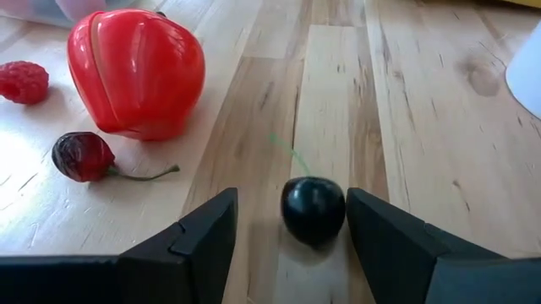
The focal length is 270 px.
A vertical line sweeps across the photo from right to left. Which does it reach last, the raspberry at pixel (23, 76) or the dark cherry at pixel (313, 194)?
=> the raspberry
If I crop a thin strip at a time from the right side, which of the dark cherry at pixel (313, 194) or the raspberry stays in the picture longer?
=> the raspberry
A scan reads the image's pixels row by row starting from the bottom. Which does it reach first, the raspberry or the dark cherry at pixel (313, 194)?
=> the dark cherry
